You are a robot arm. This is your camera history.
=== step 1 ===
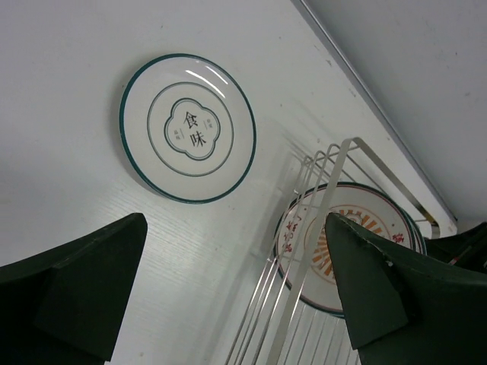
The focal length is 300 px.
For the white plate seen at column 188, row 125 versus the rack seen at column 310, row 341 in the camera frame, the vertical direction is up.
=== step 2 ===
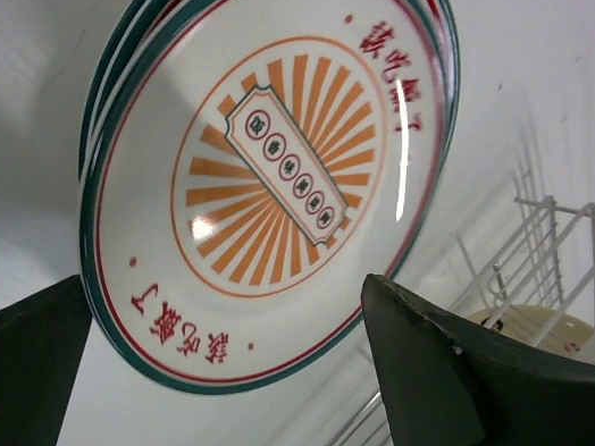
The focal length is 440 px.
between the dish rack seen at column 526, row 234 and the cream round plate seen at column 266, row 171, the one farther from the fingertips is the dish rack.
